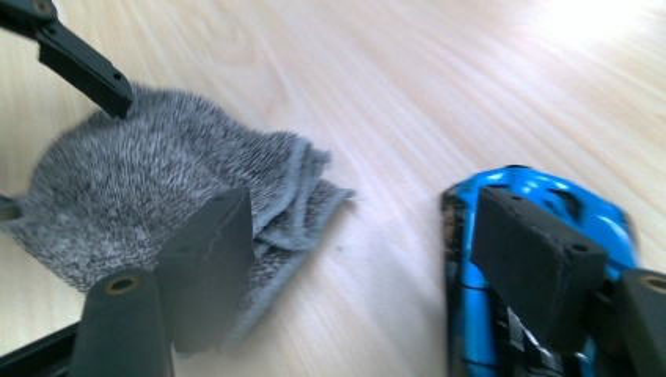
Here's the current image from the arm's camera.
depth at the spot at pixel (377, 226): 16.4 cm
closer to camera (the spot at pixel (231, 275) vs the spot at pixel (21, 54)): the spot at pixel (231, 275)
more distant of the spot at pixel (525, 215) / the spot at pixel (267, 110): the spot at pixel (267, 110)
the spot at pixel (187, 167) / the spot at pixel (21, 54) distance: 23.4 cm
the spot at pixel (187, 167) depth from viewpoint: 14.3 cm
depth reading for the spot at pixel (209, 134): 15.8 cm
